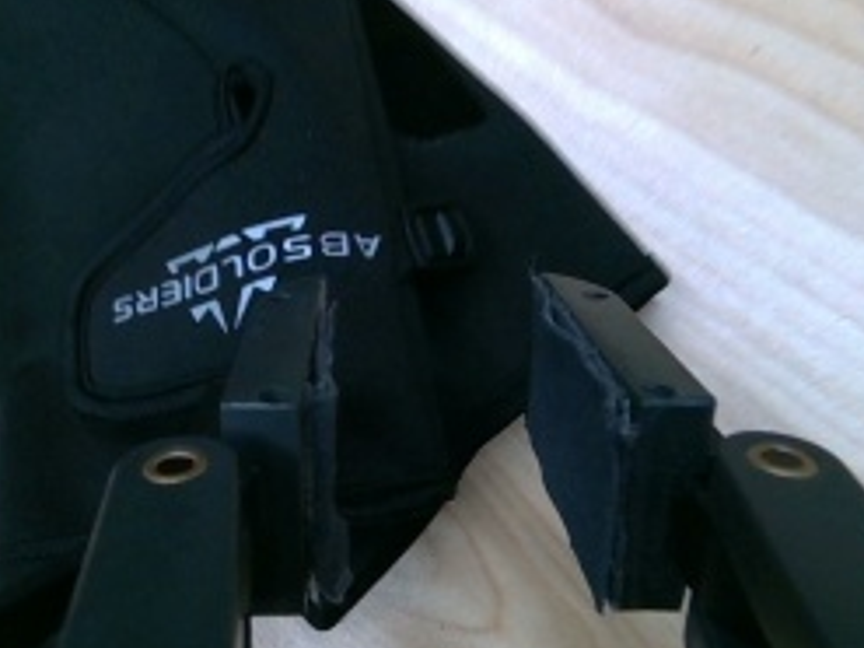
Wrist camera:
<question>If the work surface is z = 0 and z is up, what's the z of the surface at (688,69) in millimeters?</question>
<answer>It's 0 mm up.</answer>
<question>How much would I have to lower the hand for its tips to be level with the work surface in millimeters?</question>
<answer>The drop is 39 mm.</answer>
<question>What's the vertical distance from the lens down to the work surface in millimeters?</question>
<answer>It's 149 mm up.</answer>
